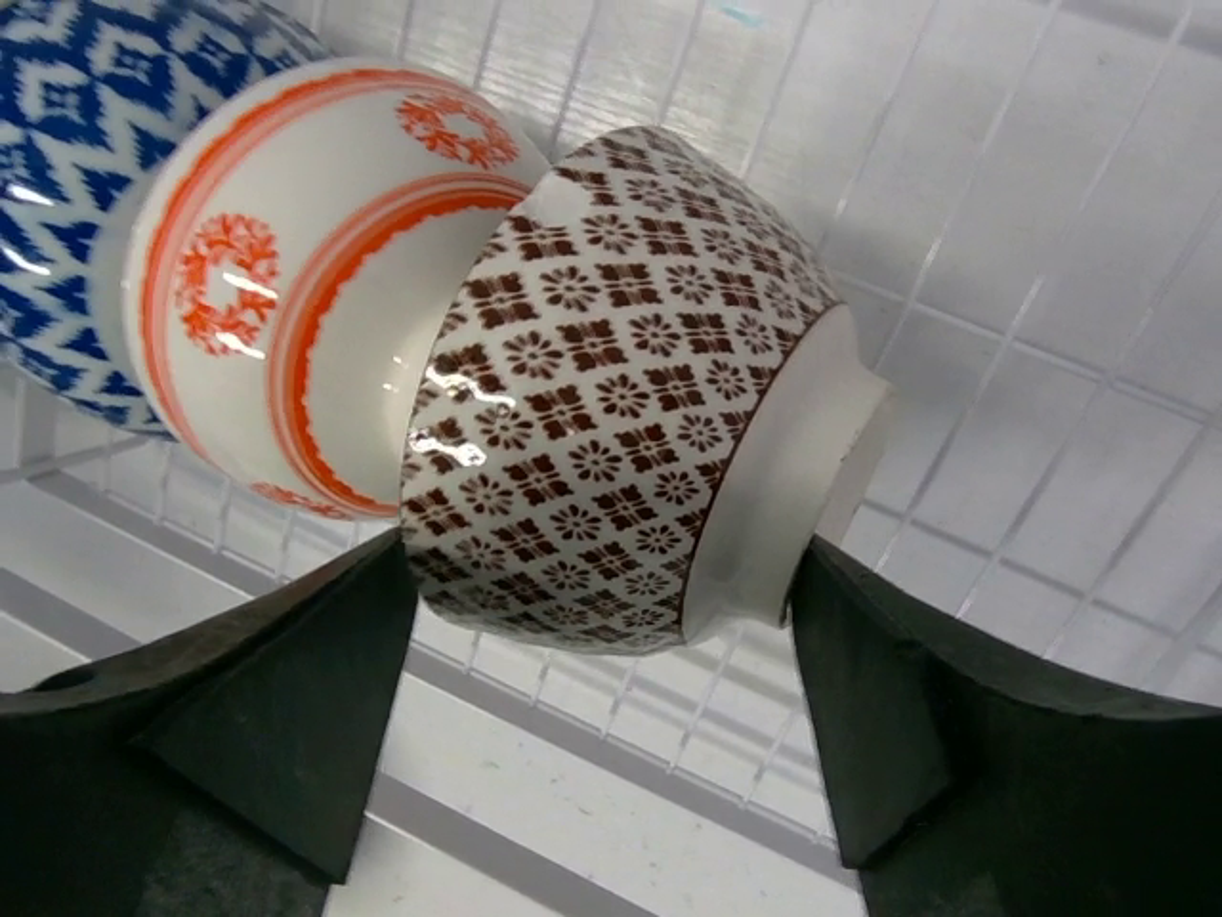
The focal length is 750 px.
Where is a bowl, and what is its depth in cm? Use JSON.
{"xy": [308, 237], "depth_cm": 13.7}
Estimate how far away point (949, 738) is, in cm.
7.5
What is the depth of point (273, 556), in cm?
33.2
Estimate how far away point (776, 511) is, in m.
0.13
